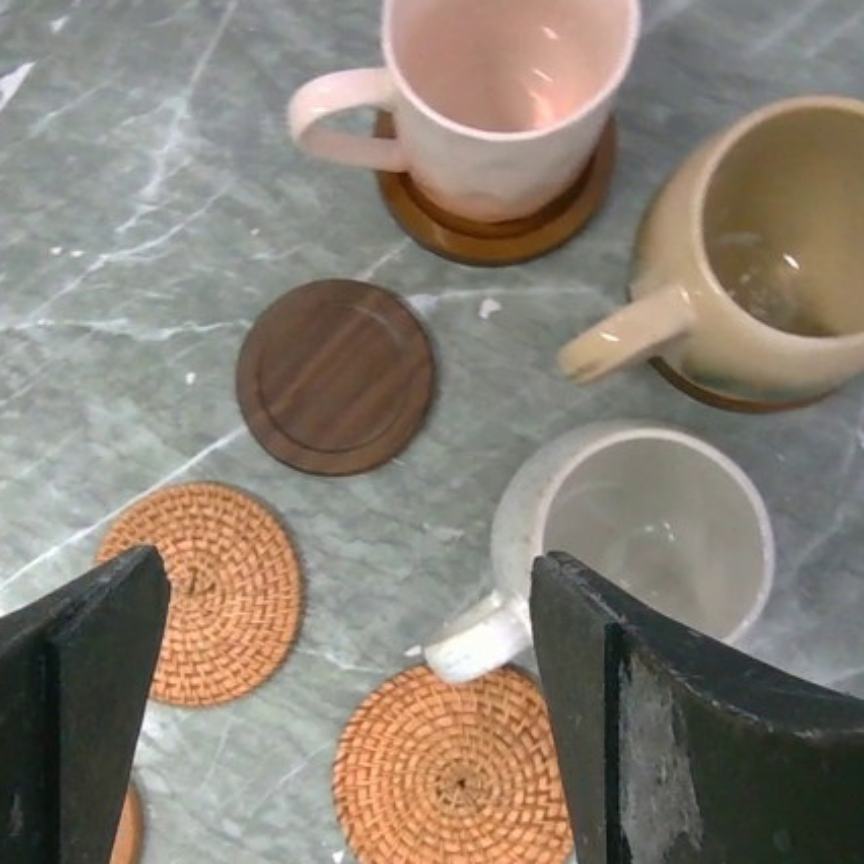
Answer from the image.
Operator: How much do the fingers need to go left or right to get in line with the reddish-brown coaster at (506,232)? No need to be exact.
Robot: right by 6 cm
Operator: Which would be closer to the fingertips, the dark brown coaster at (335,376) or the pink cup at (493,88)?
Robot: the dark brown coaster
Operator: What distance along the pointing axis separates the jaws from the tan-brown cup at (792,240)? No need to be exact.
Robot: 19 cm
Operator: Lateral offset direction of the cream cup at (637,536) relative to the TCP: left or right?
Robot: right
